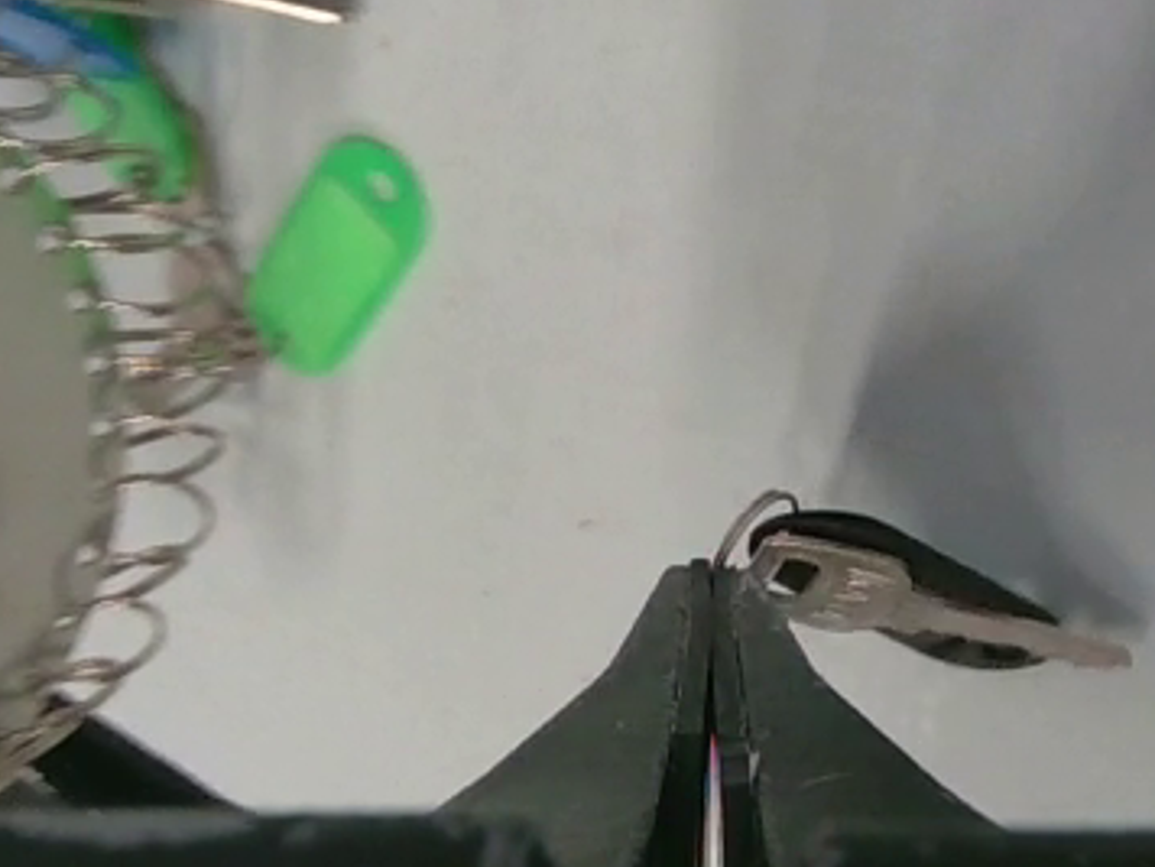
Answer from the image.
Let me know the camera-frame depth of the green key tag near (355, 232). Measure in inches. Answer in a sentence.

The green key tag near (355, 232) lies at roughly 8.1 inches from the camera.

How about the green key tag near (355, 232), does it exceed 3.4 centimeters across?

no

